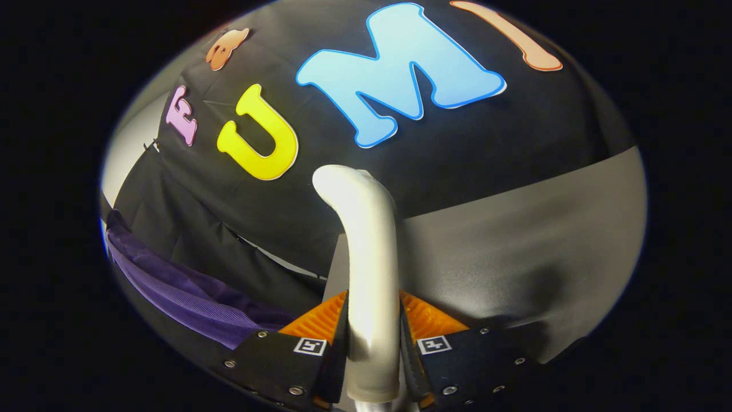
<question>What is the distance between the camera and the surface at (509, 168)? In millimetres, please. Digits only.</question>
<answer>363</answer>
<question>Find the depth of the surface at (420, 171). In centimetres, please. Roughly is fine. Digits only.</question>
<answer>45</answer>
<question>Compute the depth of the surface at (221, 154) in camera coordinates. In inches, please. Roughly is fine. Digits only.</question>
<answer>20</answer>
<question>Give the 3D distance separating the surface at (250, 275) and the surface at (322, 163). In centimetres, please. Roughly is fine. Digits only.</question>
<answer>86</answer>
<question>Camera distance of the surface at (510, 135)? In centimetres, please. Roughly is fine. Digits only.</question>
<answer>29</answer>
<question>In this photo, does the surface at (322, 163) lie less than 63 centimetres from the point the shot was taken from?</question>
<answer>yes</answer>
